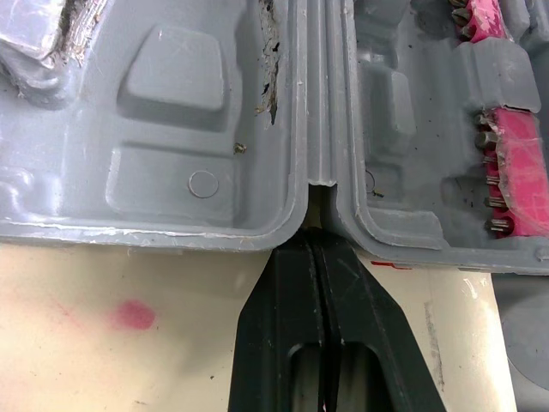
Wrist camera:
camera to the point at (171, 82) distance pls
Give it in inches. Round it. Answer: About 4 inches from the camera.
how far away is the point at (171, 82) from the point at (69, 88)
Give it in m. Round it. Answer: roughly 0.03 metres
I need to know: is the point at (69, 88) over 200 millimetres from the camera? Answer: no
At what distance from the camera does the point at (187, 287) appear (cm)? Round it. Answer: Somewhere near 9 centimetres.
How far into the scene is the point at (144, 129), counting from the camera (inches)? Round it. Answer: The point at (144, 129) sits about 4 inches away.
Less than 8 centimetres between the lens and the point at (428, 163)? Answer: no
